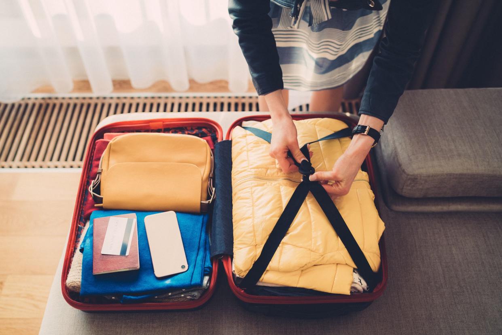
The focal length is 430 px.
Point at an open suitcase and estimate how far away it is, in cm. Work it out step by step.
Pixel: (217, 230)
Edges: (81, 175), (375, 298)
Size in the image = sqrt((375 - 81)^2 + (298 - 175)^2) = 319 px
Physical size: about 67.0 cm
Distance = focal length * physical size / size in the image = 430 * 67.0 / 319 = 90.3 cm
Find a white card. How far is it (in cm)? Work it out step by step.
Pixel: (118, 236)
Edges: (111, 254), (126, 217)
Size in the image = sqrt((126 - 111)^2 + (254 - 217)^2) = 40 px
Physical size: about 8.2 cm
Distance = focal length * physical size / size in the image = 430 * 8.2 / 40 = 88.1 cm
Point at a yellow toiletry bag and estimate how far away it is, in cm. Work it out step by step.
Pixel: (155, 173)
Edges: (97, 176), (212, 170)
Size in the image = sqrt((212 - 97)^2 + (176 - 170)^2) = 115 px
Physical size: about 26.3 cm
Distance = focal length * physical size / size in the image = 430 * 26.3 / 115 = 98.3 cm
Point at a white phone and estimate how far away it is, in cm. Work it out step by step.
Pixel: (166, 244)
Edges: (158, 213), (172, 274)
Size in the image = sqrt((172 - 158)^2 + (274 - 213)^2) = 63 px
Physical size: about 13.2 cm
Distance = focal length * physical size / size in the image = 430 * 13.2 / 63 = 90.1 cm
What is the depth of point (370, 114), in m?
0.921
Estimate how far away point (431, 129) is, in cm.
105.6
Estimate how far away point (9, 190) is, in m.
1.333
